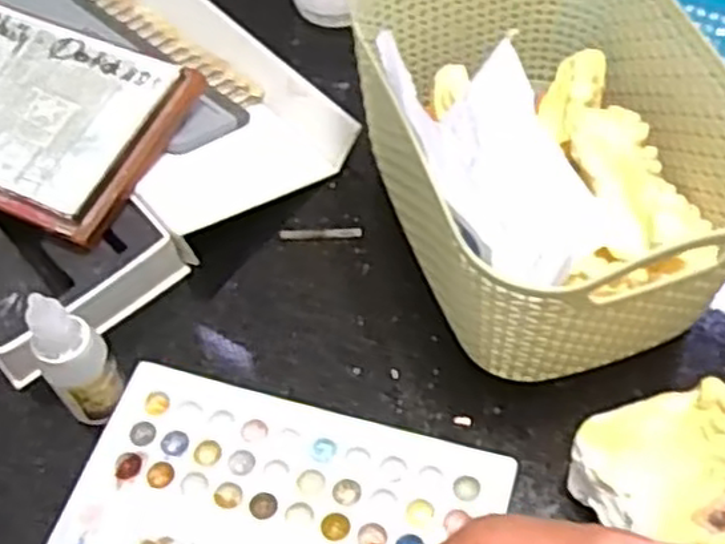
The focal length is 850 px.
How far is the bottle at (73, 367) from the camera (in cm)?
30.8
